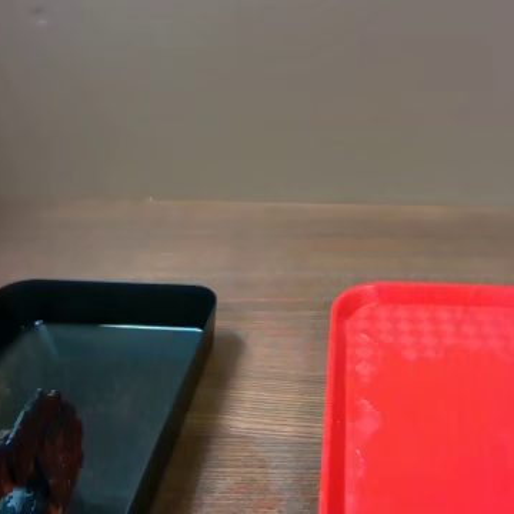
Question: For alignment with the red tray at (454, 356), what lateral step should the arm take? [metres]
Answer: Around 0.112 metres right.

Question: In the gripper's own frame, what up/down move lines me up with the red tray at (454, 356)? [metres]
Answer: Shift 0.154 metres down.

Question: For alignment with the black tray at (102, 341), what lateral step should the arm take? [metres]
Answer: Around 0.172 metres left.

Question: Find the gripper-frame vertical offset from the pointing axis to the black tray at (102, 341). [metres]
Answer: Shift 0.157 metres down.

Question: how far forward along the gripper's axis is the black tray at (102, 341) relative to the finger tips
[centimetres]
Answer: Approx. 24.1 centimetres.

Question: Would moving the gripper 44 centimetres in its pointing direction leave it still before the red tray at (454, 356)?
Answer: no

